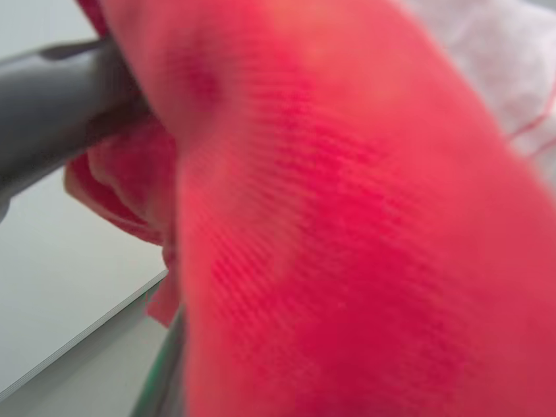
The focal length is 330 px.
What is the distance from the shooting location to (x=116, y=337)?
638 mm

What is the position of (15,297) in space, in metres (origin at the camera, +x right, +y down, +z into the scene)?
(-0.410, 0.141, 0.453)

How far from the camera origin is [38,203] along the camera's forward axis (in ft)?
1.446

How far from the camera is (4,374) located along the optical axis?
469mm

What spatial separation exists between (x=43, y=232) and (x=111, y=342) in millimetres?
293

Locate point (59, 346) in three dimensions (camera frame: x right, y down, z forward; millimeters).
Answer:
(-398, 255, 542)

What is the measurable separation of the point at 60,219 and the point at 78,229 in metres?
0.036

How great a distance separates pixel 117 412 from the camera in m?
0.513

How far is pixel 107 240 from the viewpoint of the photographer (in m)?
0.556

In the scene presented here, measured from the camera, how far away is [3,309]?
0.443 m

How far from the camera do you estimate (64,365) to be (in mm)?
583

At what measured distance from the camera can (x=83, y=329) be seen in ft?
1.873

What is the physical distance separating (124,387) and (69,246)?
275 millimetres

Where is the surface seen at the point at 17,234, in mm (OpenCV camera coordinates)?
(-387, 40, 429)

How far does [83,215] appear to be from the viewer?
508 millimetres
